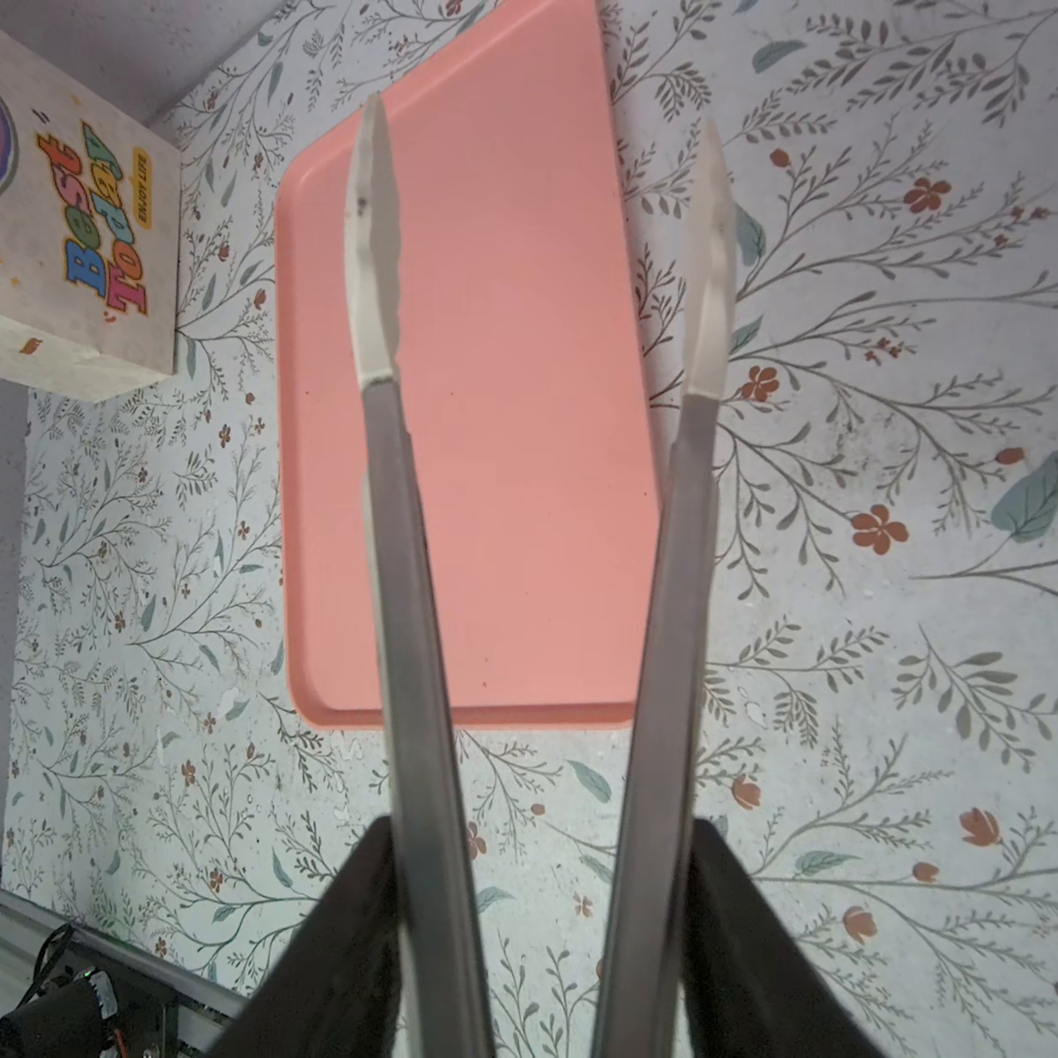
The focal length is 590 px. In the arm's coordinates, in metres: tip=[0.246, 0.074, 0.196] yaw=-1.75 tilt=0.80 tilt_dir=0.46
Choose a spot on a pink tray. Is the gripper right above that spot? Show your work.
Pink tray: at (518, 358)
Going straight down, the gripper lands at: (539, 853)
Gap right in the picture ≈ -0.120 m
Gap up in the picture ≈ 0.165 m
Picture right, in the arm's axes = (cos(yaw), sin(yaw)) = (cos(-1.75), sin(-1.75)) = (-0.178, -0.984)
Picture up, in the arm's axes = (-sin(yaw), cos(yaw)) = (0.984, -0.178)
Move = gap right · picture right + gap up · picture up = -0.120 · (-0.178, -0.984) + 0.165 · (0.984, -0.178) = (0.184, 0.089) m
New position = tip + move = (0.246, 0.074) + (0.184, 0.089) = (0.430, 0.163) m
Length of the move = √(0.184² + 0.089²) = 0.204 m
Lined up (within 0.02 m)? 0.204 ≥ 0.02, so no
